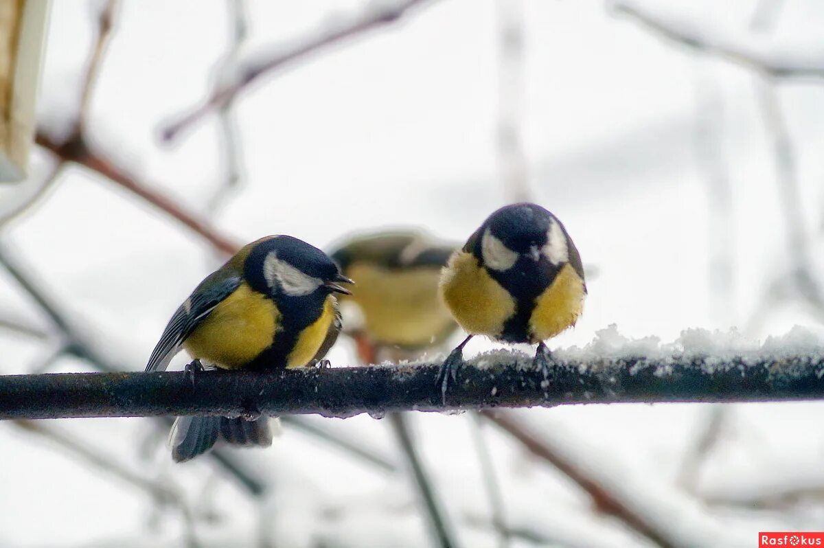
What distance is pixel column 563, row 382 from the camera at?
Options: 43.5 cm | 24.5 cm
43.5 cm
Depth-wise, pixel column 788, row 375 or pixel column 284, row 354: which comes first?
Options: pixel column 788, row 375 | pixel column 284, row 354
pixel column 788, row 375
Which object has the greater depth, the great tit located at column 253, row 328 or pixel column 248, row 470?
Options: pixel column 248, row 470 | the great tit located at column 253, row 328
pixel column 248, row 470
Between pixel column 788, row 375 and the great tit located at column 253, row 328, how far is it?
Options: 44.9 cm | 23.8 cm
23.8 cm
Kindly provide the distance between pixel column 284, row 354 and pixel column 248, row 470.
Options: 57.2 cm | 82.7 cm | 27.3 cm | 39.5 cm
27.3 cm
